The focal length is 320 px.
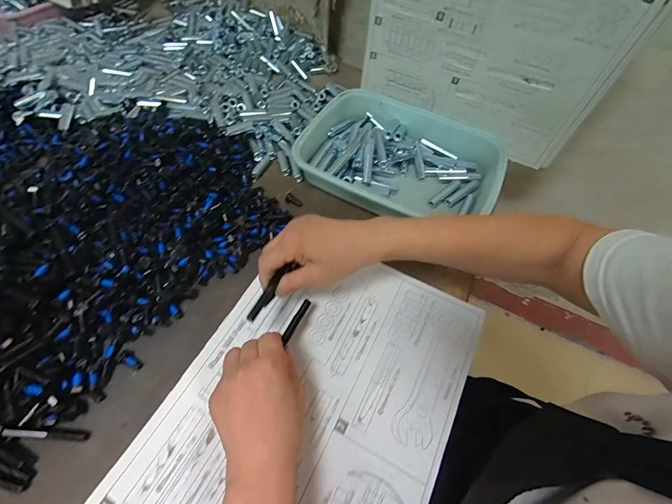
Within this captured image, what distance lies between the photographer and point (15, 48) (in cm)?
62.4

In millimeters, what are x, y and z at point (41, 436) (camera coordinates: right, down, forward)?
(-306, 191, 337)

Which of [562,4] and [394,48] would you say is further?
[394,48]

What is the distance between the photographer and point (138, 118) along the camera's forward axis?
19.87 inches

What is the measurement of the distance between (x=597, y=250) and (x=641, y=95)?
58.0 centimetres

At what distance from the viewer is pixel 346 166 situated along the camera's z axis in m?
0.572

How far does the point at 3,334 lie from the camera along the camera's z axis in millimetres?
345

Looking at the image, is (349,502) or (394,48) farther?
(394,48)

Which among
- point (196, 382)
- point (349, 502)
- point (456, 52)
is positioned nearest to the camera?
point (349, 502)

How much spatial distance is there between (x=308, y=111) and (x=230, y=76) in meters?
0.188

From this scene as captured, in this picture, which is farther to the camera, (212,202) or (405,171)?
(405,171)

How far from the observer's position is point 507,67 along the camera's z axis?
1.680 feet

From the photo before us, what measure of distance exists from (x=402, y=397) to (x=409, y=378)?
0.022m

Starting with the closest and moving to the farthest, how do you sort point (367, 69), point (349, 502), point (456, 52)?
1. point (349, 502)
2. point (456, 52)
3. point (367, 69)

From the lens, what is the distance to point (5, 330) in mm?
347

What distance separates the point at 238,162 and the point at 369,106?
26.5 cm

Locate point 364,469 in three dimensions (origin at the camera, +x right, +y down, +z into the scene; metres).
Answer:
(0.028, 0.215, 0.321)

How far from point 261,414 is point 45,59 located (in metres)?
0.796

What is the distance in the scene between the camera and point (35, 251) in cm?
38.3

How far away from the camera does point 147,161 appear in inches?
18.23

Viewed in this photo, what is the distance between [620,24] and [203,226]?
1.994ft

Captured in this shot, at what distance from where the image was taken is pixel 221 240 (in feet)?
1.561

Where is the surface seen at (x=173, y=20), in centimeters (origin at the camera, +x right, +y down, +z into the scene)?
(-39.0, -55.7, 78.0)
